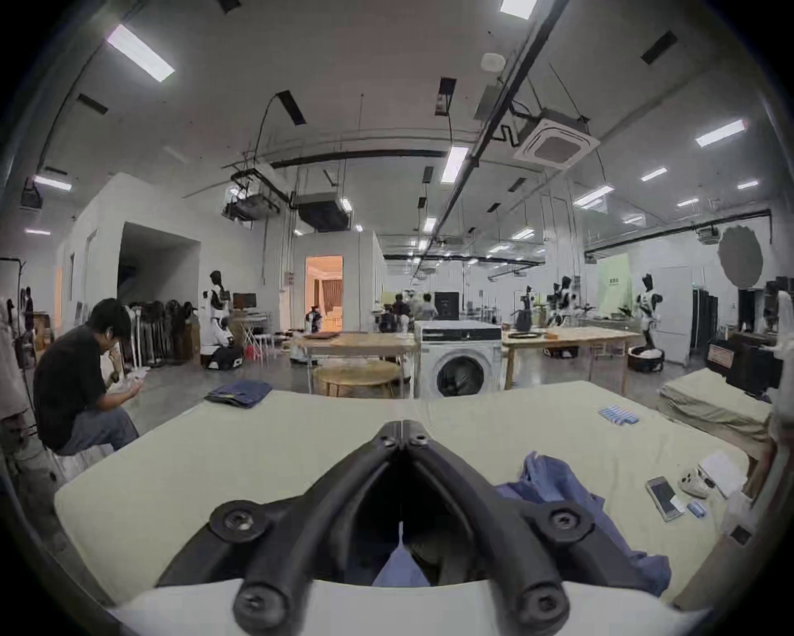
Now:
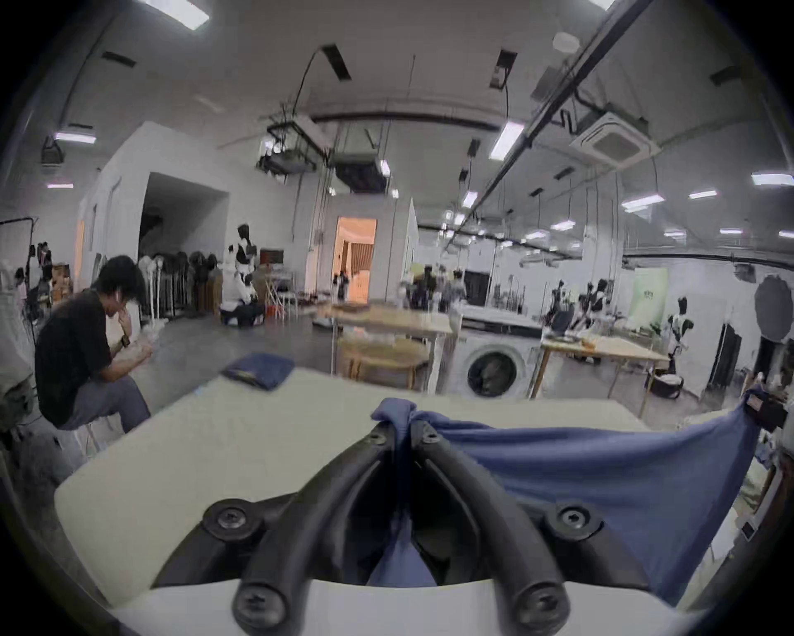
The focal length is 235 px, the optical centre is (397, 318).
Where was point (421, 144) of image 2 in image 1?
[378, 177]
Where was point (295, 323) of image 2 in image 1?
[273, 362]
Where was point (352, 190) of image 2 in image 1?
[316, 230]
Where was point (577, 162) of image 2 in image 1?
[526, 171]
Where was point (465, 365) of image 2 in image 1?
[432, 373]
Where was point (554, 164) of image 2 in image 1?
[506, 178]
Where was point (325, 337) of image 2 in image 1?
[302, 370]
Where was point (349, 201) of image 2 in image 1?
[314, 239]
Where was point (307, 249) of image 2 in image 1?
[278, 290]
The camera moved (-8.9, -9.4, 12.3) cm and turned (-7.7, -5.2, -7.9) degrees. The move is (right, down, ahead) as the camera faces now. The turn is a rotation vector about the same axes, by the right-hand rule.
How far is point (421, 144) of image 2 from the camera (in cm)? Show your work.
Match in image 1: (378, 177)
Lens distortion: too large to triangulate
Depth by eye ≈ 615.4 cm
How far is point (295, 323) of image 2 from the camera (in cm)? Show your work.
Match in image 1: (273, 362)
Lens distortion: too large to triangulate
Depth by eye ≈ 388.1 cm
